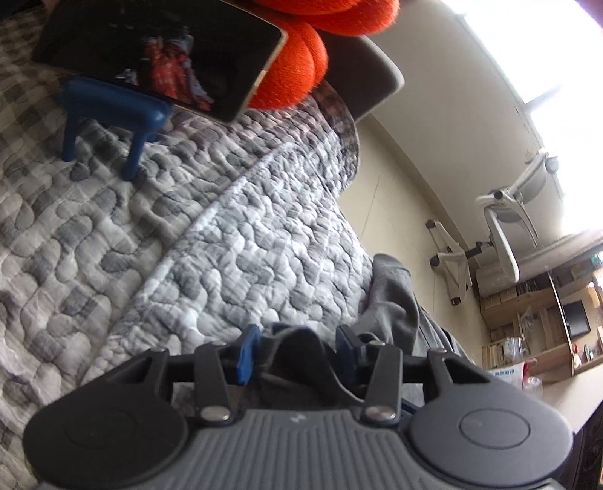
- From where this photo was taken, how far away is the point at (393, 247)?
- 128 cm.
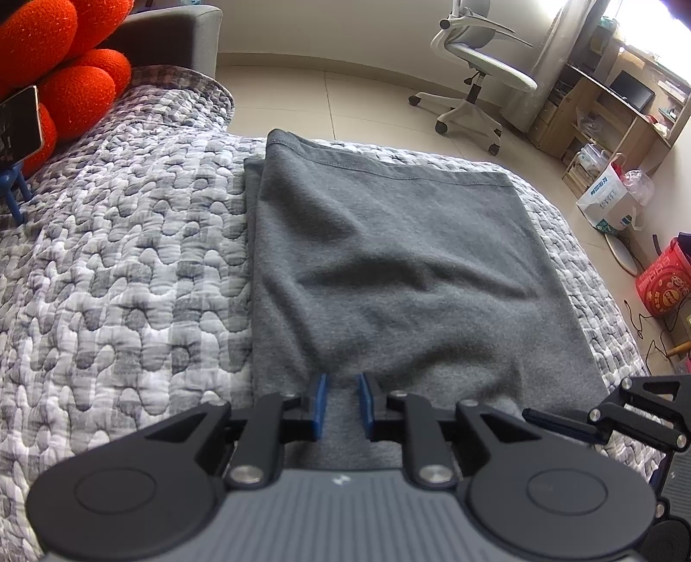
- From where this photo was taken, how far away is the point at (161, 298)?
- 18 cm.
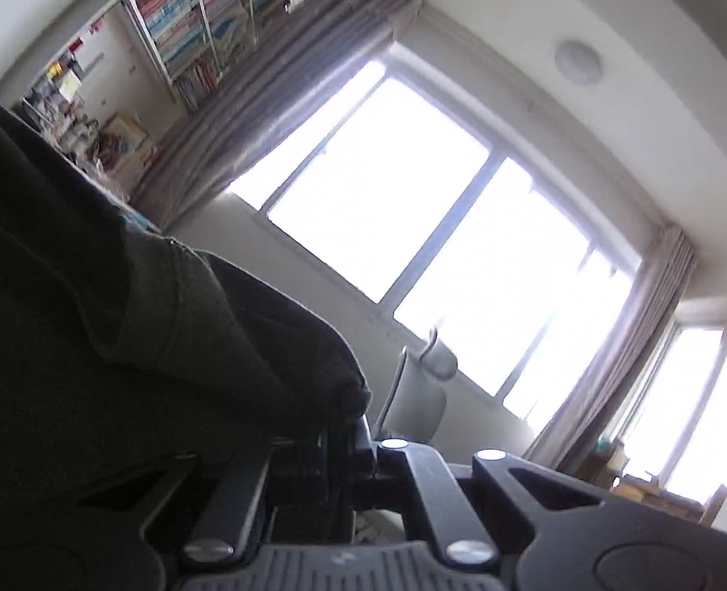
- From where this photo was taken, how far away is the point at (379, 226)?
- 217 cm.
